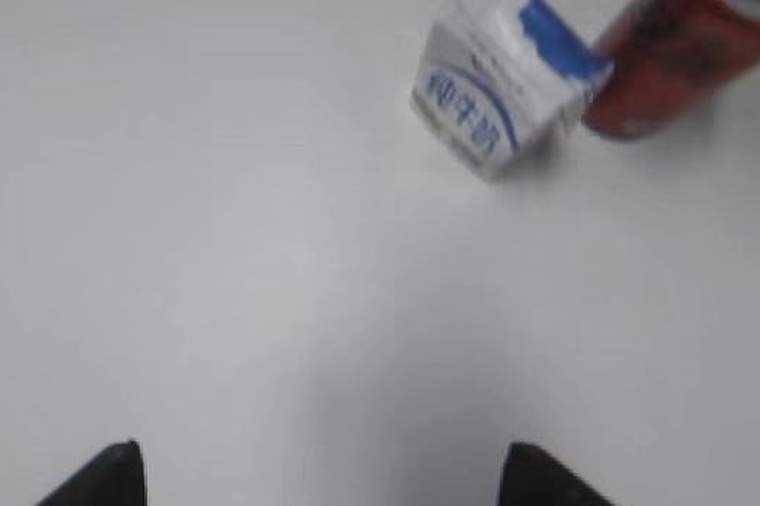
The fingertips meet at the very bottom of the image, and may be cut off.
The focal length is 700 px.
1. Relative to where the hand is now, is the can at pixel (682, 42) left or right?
Right, that's it.
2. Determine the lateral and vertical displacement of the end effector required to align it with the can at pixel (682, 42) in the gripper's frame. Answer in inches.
You'd move 5.4 in right and 2.9 in up.
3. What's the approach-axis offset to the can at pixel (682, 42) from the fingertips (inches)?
7.1 in along the approach axis.
